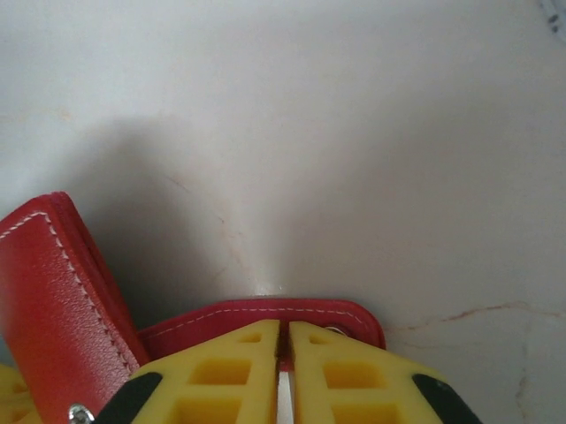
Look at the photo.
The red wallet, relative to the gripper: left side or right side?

Left

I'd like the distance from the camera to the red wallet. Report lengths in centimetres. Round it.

9 cm

